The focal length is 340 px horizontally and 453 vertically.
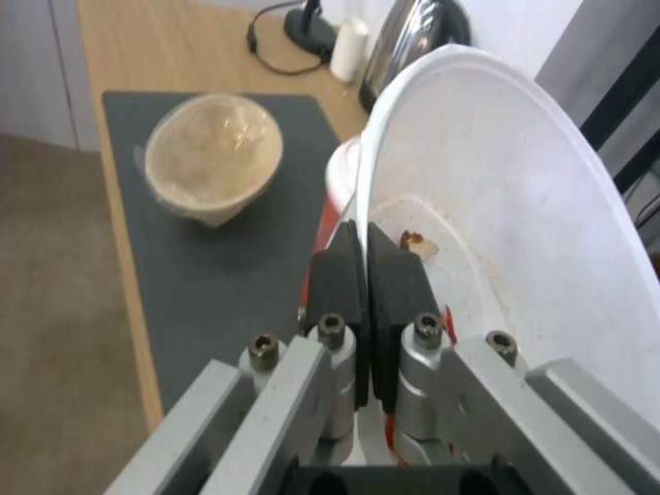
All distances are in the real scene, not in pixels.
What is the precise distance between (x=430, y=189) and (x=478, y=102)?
0.157ft

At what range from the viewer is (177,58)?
2.103 ft

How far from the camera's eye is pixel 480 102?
0.20 metres

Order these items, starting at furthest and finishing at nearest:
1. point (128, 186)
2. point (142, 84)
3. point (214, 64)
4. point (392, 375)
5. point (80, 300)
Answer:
1. point (80, 300)
2. point (214, 64)
3. point (142, 84)
4. point (128, 186)
5. point (392, 375)

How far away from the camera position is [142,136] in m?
0.51

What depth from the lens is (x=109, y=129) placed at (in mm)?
490

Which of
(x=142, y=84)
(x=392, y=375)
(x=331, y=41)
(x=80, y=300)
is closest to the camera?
(x=392, y=375)

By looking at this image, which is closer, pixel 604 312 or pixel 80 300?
pixel 604 312

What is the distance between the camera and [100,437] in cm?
97.5

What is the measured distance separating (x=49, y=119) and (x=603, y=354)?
1.82m

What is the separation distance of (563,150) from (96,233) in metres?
1.52

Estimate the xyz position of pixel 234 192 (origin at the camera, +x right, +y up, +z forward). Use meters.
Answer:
(-0.140, 0.059, 0.480)

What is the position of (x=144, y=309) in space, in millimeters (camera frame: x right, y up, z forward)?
(-214, -53, 379)

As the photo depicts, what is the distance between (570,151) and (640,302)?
75 millimetres

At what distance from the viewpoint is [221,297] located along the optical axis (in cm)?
41.6

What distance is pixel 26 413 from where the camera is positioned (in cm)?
94.9

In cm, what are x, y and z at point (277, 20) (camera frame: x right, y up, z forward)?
(-14.6, 45.9, 89.3)

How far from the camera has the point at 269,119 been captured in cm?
52.4

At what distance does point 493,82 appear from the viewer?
0.20m

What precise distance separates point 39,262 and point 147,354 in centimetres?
116.7

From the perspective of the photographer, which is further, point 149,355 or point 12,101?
point 12,101

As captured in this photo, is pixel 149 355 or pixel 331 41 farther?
pixel 331 41

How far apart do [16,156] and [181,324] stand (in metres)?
1.50
